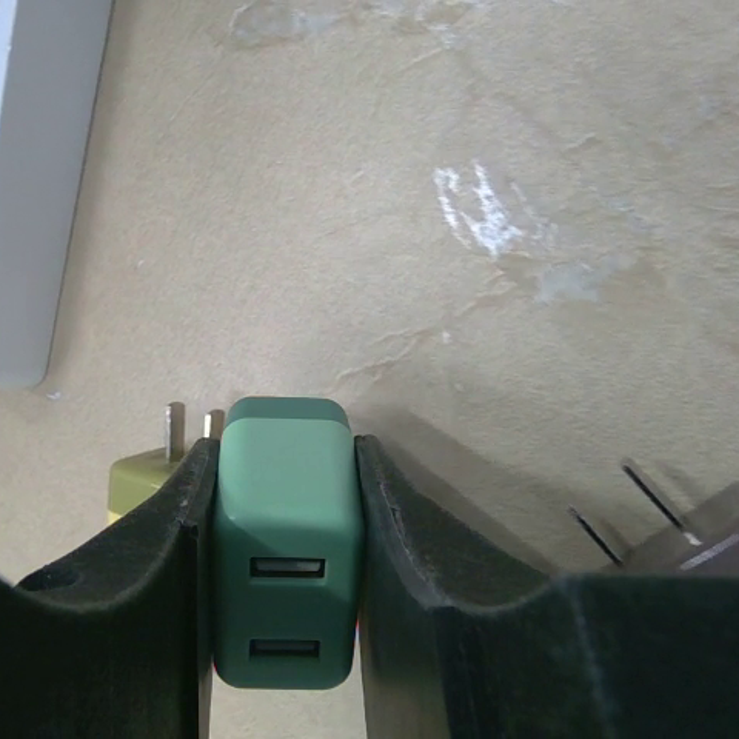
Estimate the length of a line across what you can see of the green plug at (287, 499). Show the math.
Real span ≈ 5.3 cm
Edges: (287, 397), (287, 688)
Span in the image = 688 − 397 = 291 px
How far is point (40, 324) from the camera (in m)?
0.218
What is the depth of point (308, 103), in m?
0.169
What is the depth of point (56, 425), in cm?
22.7
